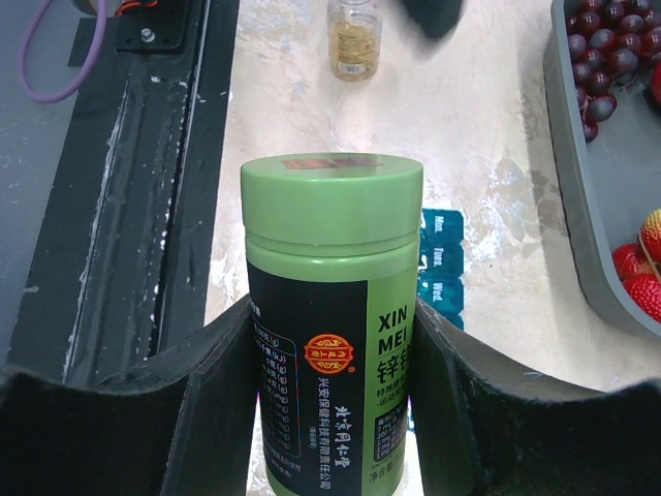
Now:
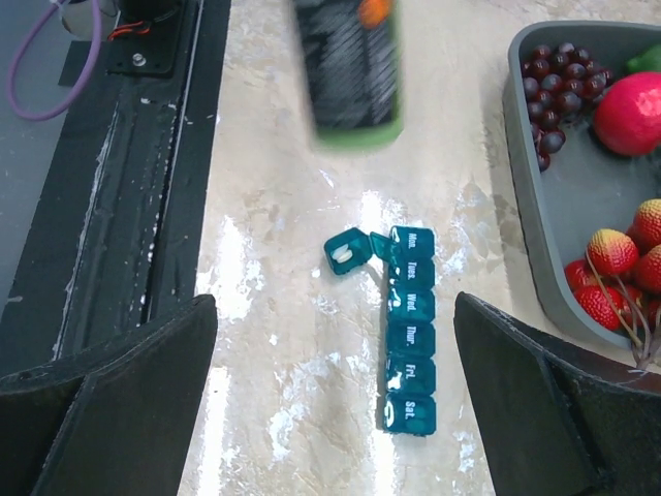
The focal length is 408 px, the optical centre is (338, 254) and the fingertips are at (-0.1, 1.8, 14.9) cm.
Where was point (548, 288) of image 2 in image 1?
[593, 276]
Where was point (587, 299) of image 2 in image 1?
[639, 289]
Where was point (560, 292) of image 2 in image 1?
[606, 281]
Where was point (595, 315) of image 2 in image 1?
[648, 308]
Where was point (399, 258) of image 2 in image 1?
[424, 244]
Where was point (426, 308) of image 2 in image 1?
[453, 298]
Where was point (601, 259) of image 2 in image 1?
[657, 244]
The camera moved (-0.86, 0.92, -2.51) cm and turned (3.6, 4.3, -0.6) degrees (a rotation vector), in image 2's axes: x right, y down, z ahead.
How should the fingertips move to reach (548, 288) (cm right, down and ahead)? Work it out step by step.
Same point in image 1: (593, 276)
Lens distortion: small
Without the rotation = (593, 276) rotated by (-3.6, -4.3, 0.6) degrees = (553, 303)
Parallax in y = 303 - 288 = 15 px
Pixels from centre = 303 - 254 = 49 px
Depth = (focal length × move down - pixels from centre × move ahead) / parallax = (408 × 0.92 - 49 × (-2.51)) / 15 = (375.36 - (-122.99)) / 15 = 498.35 / 15 = 33.2 cm
Right of the camera ≈ 17.3 cm
Down from the camera ≈ 2.8 cm
Offset = (right, down, depth) - fingertips = (17.3, 2.8, 33.2) - (-0.1, 1.8, 14.9) = (17.4, 1.0, 18.3) cm
Between the fingers? no
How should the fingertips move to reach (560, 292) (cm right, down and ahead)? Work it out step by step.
Same point in image 1: (606, 281)
Lens distortion: small
Without the rotation = (606, 281) rotated by (-3.6, -4.3, 0.6) degrees = (565, 308)
Parallax in y = 308 - 292 = 16 px
Pixels from centre = 308 - 254 = 54 px
Depth = (focal length × move down - pixels from centre × move ahead) / parallax = (408 × 0.92 - 54 × (-2.51)) / 16 = (375.36 - (-135.54)) / 16 = 510.9 / 16 = 31.9 cm
Right of the camera ≈ 17.5 cm
Down from the camera ≈ 3.1 cm
Offset = (right, down, depth) - fingertips = (17.5, 3.1, 31.9) - (-0.1, 1.8, 14.9) = (17.6, 1.3, 17.0) cm
Between the fingers? no
